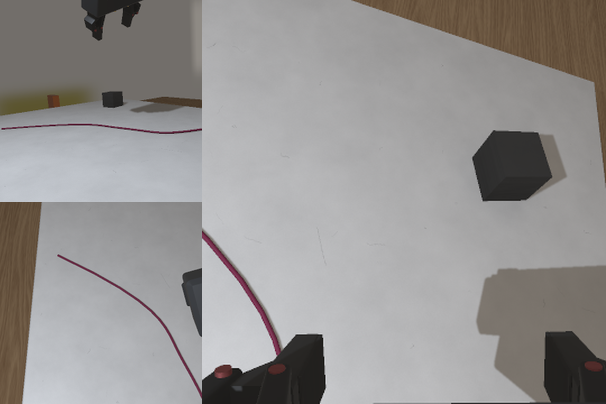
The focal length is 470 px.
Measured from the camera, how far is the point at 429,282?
388mm

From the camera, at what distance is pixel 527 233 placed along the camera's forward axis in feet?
1.438

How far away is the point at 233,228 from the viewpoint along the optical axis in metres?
0.363

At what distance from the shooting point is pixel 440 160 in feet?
1.470

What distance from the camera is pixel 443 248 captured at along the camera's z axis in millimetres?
406

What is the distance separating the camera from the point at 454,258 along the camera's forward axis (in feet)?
1.328

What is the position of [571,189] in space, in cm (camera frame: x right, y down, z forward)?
(17.5, -1.3, 48.0)

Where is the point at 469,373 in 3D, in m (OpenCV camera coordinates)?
(0.052, 0.134, 0.364)

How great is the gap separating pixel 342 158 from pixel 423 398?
0.687ft

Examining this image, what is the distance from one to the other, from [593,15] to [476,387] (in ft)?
6.700

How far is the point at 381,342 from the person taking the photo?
355 millimetres

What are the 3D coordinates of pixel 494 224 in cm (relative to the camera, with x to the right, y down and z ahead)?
(8.5, 2.1, 43.3)

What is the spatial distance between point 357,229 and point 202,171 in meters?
0.131

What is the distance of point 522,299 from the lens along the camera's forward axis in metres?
0.406

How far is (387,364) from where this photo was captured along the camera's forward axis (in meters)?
0.350

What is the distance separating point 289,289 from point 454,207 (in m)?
0.164
